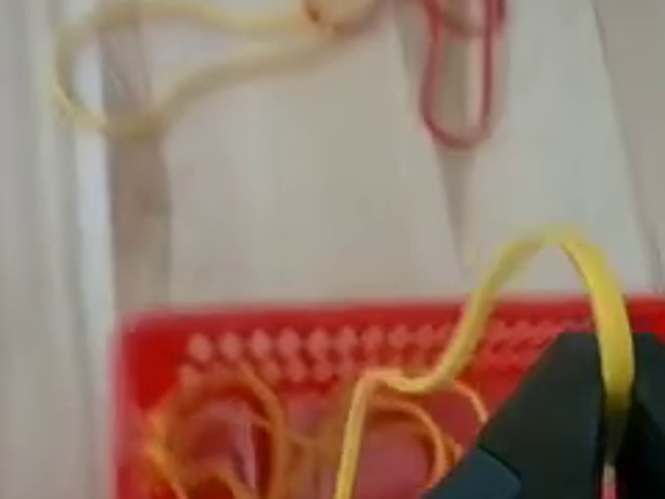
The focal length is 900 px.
Input: If I drew a straight line from the spot at pixel (x=87, y=325) to the spot at pixel (x=220, y=167), how long would it be? Answer in millimeters. A rough figure will do.
Output: 58 mm.
Input: Quick one: depth of the spot at pixel (x=220, y=167)? Answer in millimeters. A rough figure will do.
Output: 280 mm.
Input: what depth is the spot at pixel (x=87, y=325) at
Answer in millimeters. A rough figure will do.
Output: 260 mm.
Input: Would the spot at pixel (x=605, y=109) be more than 200 mm from the camera in this shot? (yes/no)
Output: Yes.
Input: Compute the depth of the spot at pixel (x=250, y=453) in camera coordinates. Answer in millimeters. A rough figure will do.
Output: 250 mm.
Input: Is it more than 670 mm from the camera to the spot at pixel (x=441, y=84)? (yes/no)
Output: No.
